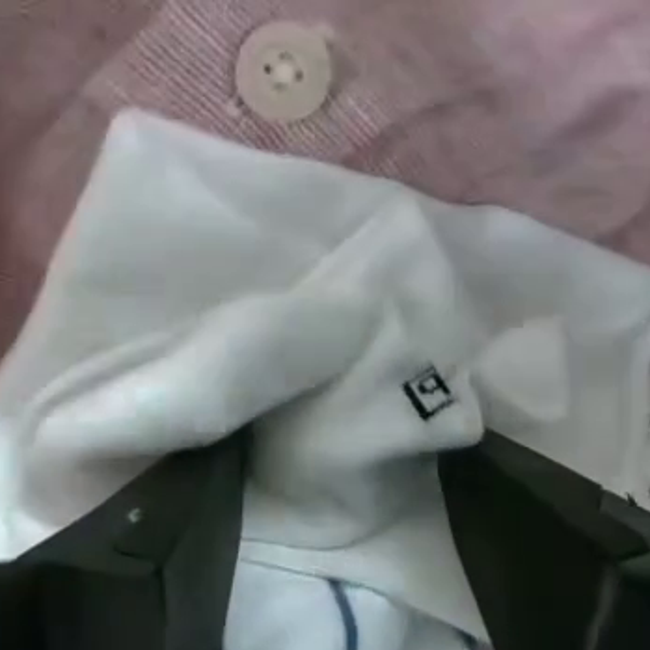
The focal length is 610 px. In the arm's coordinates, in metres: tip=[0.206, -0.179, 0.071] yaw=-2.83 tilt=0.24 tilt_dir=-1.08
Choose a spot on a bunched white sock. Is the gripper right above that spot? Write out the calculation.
Bunched white sock: pixel (323, 354)
Spot straight below the gripper: (356, 439)
Error right in the image: about -0.006 m
Error up in the image: about 0.018 m
Image right, in the arm's axes = (cos(yaw), sin(yaw)) = (cos(-2.83), sin(-2.83)) = (-0.952, -0.307)
Image up, in the arm's axes = (-sin(yaw), cos(yaw)) = (0.307, -0.952)
Move = error right * image right + error up * image up = -0.006 * (-0.952, -0.307) + 0.018 * (0.307, -0.952) = (0.011, -0.015) m
Target = tip + move = (0.206, -0.179) + (0.011, -0.015) = (0.217, -0.194) m
Length of the move = sqrt(0.011^2 + (-0.015)^2) = 0.019 m
Lined up (within 0.02 m)? 0.019 < 0.02, so yes
